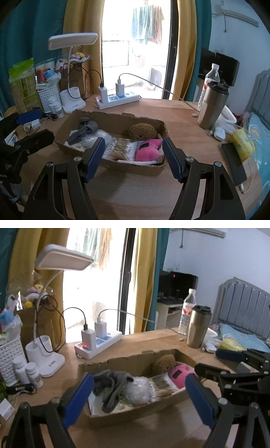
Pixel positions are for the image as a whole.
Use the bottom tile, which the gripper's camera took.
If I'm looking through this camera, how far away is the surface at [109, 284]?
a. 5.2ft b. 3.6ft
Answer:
a
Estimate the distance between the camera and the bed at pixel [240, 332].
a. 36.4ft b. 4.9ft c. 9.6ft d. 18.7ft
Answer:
b
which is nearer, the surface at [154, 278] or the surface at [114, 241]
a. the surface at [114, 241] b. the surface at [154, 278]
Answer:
b
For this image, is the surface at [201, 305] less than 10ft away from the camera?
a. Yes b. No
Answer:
a
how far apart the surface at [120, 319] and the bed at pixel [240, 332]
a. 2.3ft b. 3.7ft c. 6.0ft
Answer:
c
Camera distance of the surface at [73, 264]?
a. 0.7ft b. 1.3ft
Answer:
a
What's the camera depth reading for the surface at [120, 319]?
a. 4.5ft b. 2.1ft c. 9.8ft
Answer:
a
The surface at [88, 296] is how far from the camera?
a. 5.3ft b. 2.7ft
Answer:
a
